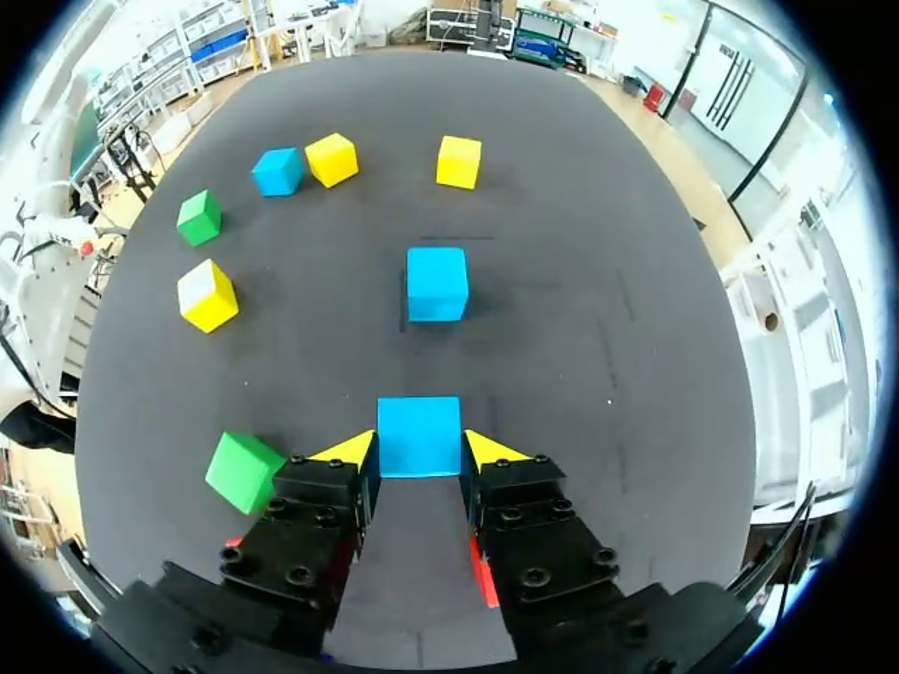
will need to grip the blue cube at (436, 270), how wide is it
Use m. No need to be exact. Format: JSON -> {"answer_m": 0.03}
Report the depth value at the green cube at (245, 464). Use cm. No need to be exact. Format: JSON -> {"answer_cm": 11}
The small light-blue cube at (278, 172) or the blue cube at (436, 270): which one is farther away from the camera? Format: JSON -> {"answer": "small light-blue cube"}
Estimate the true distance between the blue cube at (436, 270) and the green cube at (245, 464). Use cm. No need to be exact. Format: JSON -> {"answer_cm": 13}
